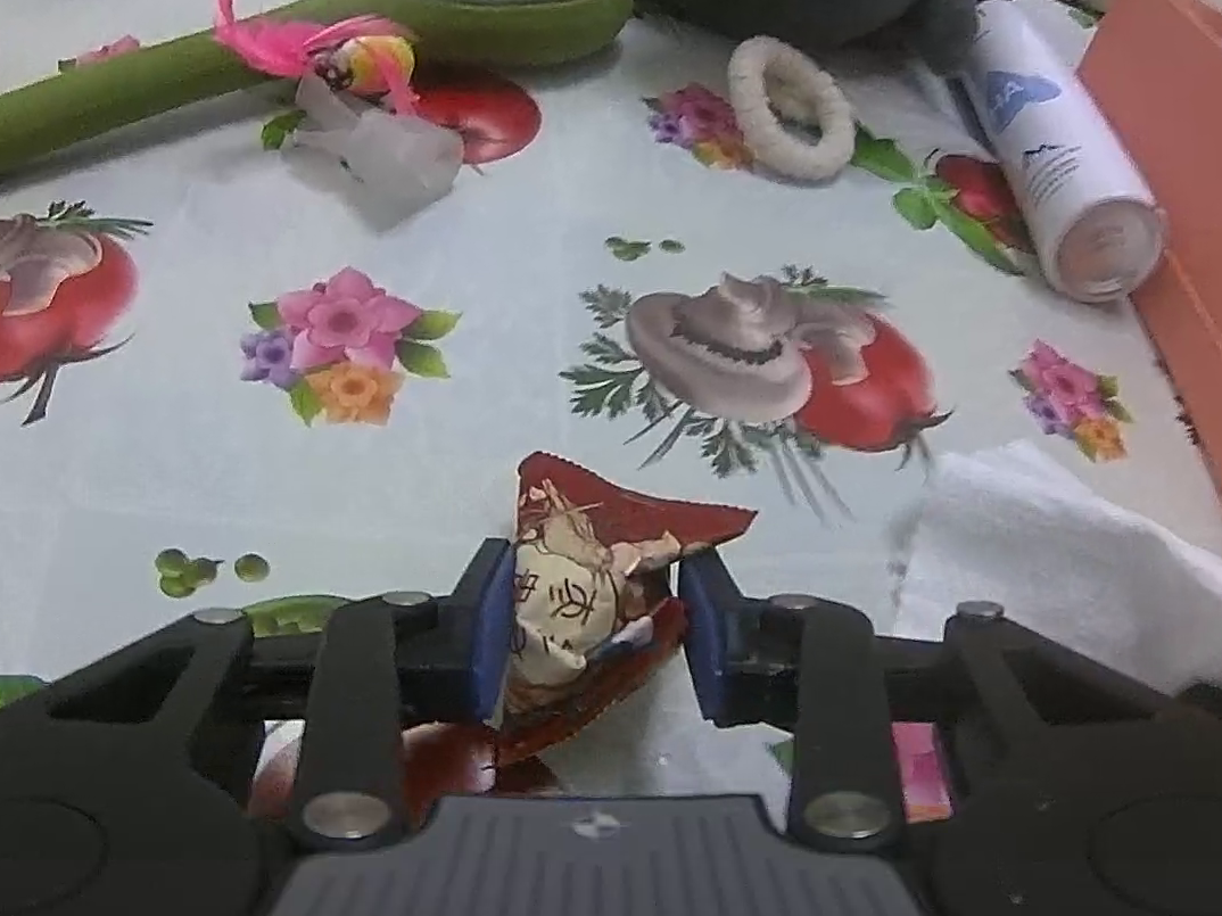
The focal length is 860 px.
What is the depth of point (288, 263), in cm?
24.9
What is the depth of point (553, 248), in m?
0.278
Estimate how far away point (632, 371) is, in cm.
25.0
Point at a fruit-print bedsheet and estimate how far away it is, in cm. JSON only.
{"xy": [149, 376], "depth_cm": 21.0}
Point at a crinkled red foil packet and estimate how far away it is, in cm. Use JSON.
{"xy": [599, 617], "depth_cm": 14.0}
